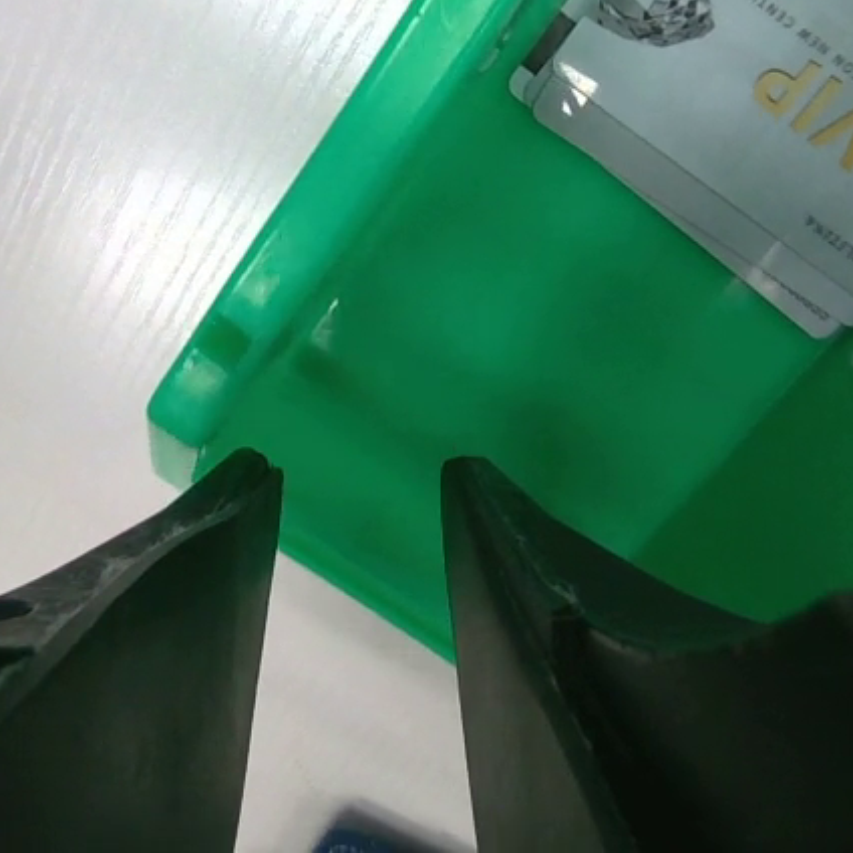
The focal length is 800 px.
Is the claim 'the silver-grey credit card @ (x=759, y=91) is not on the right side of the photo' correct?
No
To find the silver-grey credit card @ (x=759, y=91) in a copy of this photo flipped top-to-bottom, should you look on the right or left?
Right
